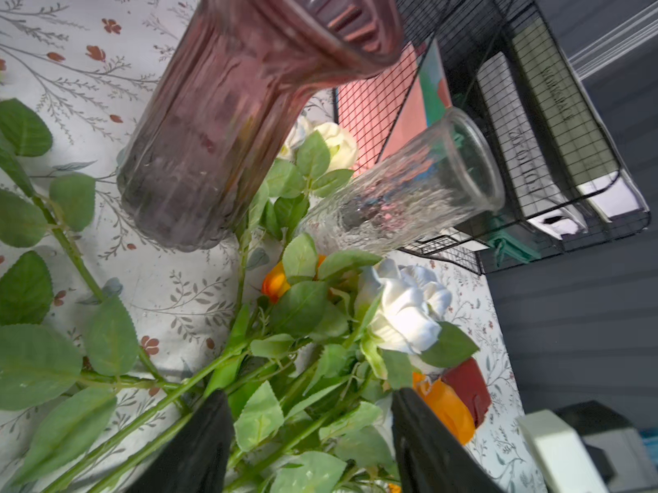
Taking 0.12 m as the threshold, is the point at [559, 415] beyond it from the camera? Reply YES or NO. YES.
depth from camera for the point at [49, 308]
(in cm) About 15.9 cm from the camera.
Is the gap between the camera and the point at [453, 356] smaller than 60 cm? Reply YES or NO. YES.
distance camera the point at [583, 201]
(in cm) Roughly 39.4 cm from the viewpoint.
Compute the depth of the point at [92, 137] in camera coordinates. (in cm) Close to 21.8 cm.
